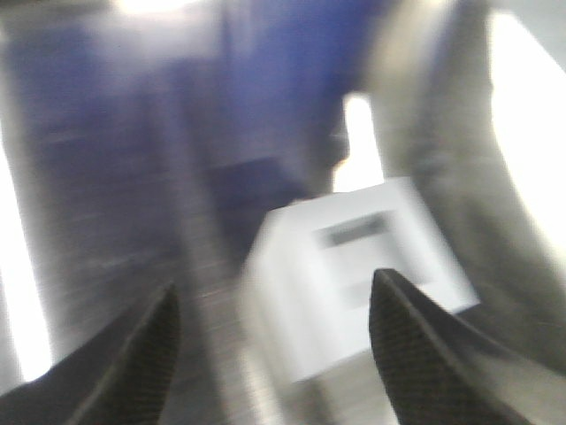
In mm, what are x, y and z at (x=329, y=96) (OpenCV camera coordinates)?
(58, -97, 436)

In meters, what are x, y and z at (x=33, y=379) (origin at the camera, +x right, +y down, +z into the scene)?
(-0.144, 0.112, 0.265)

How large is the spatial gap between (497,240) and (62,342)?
1.153 ft

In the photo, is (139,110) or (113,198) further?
(139,110)

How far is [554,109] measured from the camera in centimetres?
49.3

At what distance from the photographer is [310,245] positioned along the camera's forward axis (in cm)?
25.8

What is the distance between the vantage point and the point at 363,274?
0.892 feet

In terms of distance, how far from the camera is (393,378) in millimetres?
106

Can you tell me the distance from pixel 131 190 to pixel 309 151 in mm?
158

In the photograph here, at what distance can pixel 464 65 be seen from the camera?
50.2cm

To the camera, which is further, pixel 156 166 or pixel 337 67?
pixel 337 67

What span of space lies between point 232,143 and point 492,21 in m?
0.400

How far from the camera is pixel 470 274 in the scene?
362 mm

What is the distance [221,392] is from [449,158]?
297 millimetres

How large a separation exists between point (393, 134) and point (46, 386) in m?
0.400

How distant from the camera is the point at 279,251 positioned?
26.7 cm

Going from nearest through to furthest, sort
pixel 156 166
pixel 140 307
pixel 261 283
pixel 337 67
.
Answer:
pixel 140 307 → pixel 261 283 → pixel 156 166 → pixel 337 67

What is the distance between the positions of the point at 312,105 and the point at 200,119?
11.1 cm

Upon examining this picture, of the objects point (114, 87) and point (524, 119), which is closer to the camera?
point (114, 87)

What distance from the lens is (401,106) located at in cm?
44.9

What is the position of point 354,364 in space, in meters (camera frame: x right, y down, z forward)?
(0.057, 0.118, 0.302)

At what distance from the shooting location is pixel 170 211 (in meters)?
0.337

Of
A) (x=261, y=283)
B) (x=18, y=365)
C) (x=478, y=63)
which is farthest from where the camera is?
(x=478, y=63)
